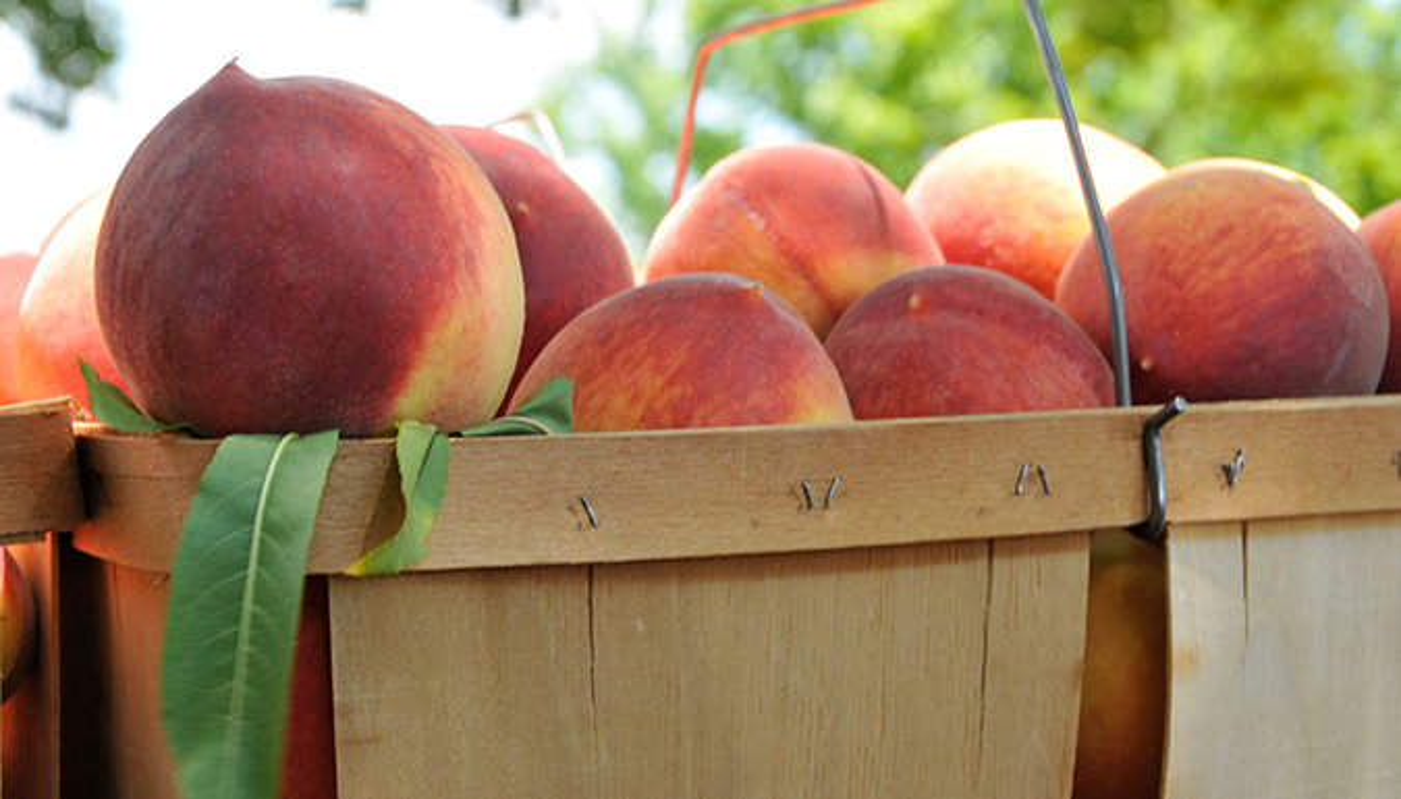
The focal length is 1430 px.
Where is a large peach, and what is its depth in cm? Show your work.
Pixel: (308, 264)
Opposite edges: (104, 223), (524, 310)
Apparent size = √((524 - 104)² + (310 - 223)²) = 429 px
True size ≈ 8.1 cm
Depth = focal length · true size / apparent size = 1430 · 8.1 / 429 = 27.0 cm
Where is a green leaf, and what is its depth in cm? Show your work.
Pixel: (418, 499)
Opposite edges: (389, 573), (434, 428)
Apparent size = √((434 - 389)² + (573 - 428)²) = 152 px
True size ≈ 2.7 cm
Depth = focal length · true size / apparent size = 1430 · 2.7 / 152 = 25.4 cm
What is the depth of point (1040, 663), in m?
0.31
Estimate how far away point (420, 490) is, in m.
0.25
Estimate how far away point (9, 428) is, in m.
0.27
